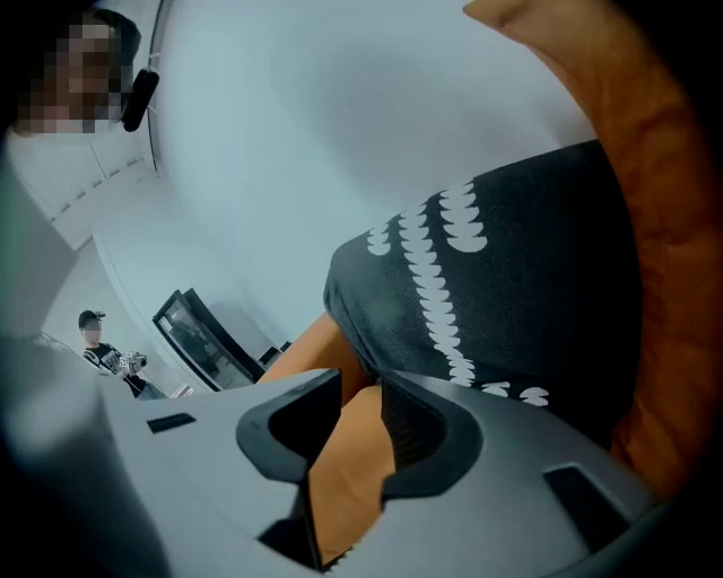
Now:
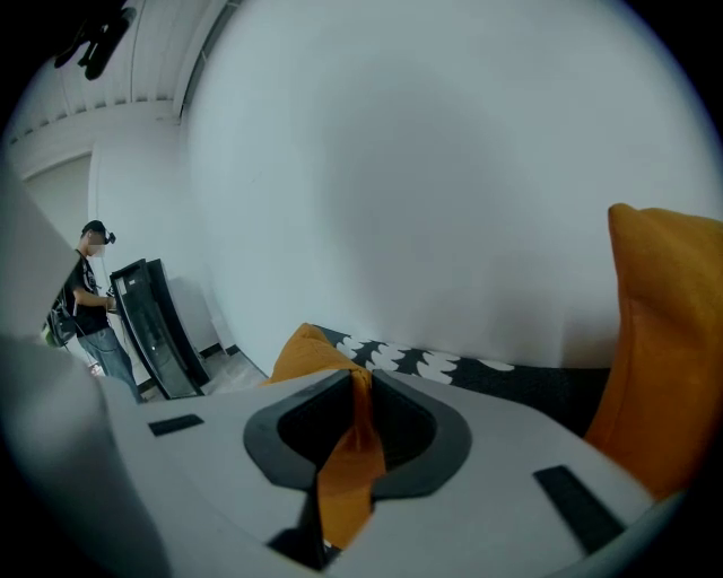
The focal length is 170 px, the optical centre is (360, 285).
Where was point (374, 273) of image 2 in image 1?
[374, 156]
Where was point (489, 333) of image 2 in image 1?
[481, 147]
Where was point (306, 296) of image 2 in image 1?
[330, 220]
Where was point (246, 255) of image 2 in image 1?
[268, 230]
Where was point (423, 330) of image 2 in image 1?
[431, 176]
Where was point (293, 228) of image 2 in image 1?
[299, 170]
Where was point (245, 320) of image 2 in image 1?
[287, 300]
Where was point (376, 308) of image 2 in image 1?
[388, 184]
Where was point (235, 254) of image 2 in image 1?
[258, 239]
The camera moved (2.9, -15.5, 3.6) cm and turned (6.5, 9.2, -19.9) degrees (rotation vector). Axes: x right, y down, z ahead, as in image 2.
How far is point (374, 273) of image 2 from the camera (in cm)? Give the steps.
In image 1: (374, 156)
Lens distortion: too large to triangulate
Depth by eye ≈ 23.4 cm
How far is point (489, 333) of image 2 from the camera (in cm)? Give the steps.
In image 1: (481, 147)
Lens distortion: too large to triangulate
Depth by eye ≈ 16.5 cm
